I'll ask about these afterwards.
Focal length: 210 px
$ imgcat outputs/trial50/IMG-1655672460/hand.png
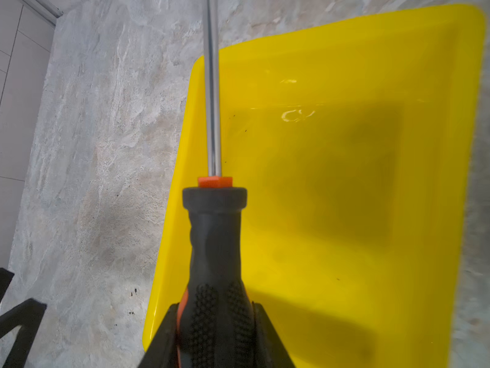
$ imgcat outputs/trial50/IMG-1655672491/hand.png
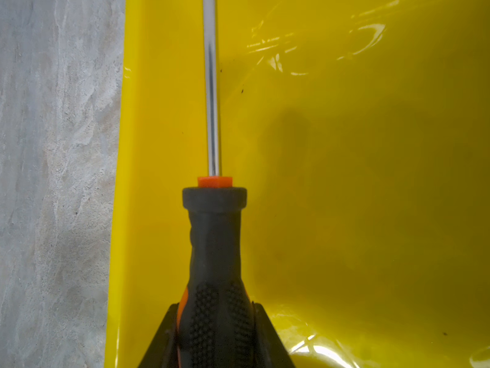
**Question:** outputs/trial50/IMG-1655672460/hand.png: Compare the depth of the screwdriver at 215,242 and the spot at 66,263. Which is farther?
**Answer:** the spot at 66,263

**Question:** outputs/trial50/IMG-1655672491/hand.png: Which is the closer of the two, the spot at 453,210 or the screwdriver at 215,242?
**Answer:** the screwdriver at 215,242

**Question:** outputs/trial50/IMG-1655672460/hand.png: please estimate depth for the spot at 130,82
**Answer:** 13.0 inches

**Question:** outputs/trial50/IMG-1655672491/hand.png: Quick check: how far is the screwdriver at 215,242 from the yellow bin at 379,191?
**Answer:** 3.8 inches

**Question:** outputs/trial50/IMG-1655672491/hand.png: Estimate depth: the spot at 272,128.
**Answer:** 5.5 inches

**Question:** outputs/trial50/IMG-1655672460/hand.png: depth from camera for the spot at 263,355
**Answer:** 2.6 inches

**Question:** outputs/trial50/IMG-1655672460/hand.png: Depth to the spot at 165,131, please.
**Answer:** 11.3 inches

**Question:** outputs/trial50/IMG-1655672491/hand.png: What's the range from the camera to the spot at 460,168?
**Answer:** 4.3 inches

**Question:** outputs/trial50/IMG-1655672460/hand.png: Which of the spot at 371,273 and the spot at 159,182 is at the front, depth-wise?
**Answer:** the spot at 371,273

